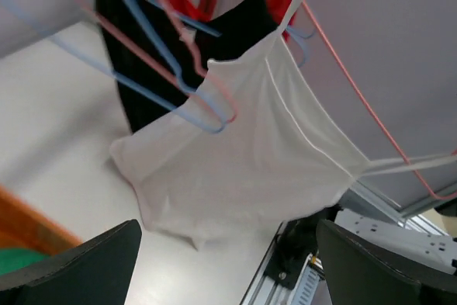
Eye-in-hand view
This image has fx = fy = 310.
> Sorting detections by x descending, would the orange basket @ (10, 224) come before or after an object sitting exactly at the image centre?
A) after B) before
A
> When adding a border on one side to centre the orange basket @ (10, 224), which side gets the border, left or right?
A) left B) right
A
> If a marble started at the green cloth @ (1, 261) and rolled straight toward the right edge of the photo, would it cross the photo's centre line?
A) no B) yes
B
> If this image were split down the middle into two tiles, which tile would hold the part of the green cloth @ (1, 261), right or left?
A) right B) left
B
